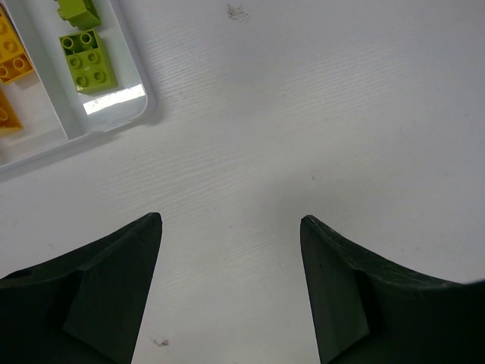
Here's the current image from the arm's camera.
[request] To blur out the lime green brick at pixel (x=85, y=51) for privacy, which half of the image can stay sharp, right or left? Return JSON.
[reply] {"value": "right"}
[request] Seen through the front of a slide of this image, which side holds the white compartmented tray at pixel (x=59, y=117), right or left? Return JSON.
[reply] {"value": "left"}
